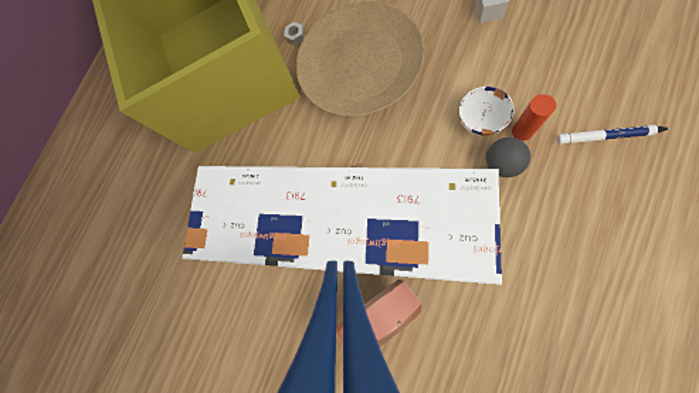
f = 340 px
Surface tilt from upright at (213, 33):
90°
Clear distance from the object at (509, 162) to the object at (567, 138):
4.1 centimetres
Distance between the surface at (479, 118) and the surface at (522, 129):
5.0 centimetres
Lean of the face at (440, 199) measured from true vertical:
90°
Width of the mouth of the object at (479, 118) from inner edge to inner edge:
5.4 centimetres
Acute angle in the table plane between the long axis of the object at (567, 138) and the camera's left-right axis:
2°
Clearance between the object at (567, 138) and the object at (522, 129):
2.3 centimetres
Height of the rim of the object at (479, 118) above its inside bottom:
2.1 centimetres
